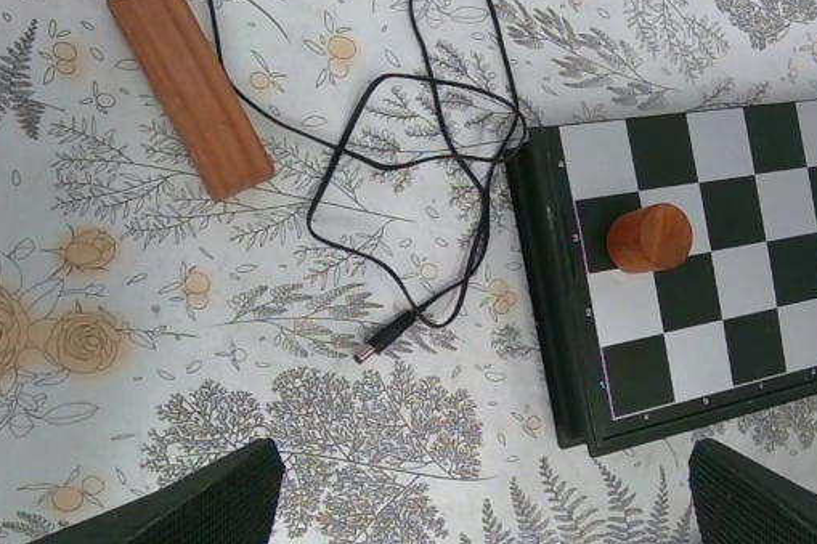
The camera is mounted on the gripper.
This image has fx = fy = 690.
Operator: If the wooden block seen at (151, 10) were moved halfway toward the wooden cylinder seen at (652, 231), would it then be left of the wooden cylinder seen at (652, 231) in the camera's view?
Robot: yes
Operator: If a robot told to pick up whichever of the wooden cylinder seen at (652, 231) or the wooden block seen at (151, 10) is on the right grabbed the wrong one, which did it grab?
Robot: the wooden block
